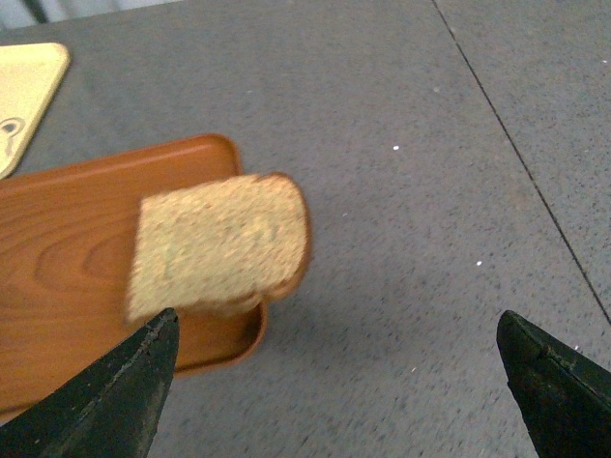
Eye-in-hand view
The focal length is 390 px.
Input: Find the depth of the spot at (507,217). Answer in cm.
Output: 31cm.
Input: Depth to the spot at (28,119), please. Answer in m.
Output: 0.42m.
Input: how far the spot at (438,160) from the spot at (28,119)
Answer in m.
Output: 0.44m.
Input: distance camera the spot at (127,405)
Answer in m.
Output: 0.07m.
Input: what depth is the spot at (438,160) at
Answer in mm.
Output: 348mm.
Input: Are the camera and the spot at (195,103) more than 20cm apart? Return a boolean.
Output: True
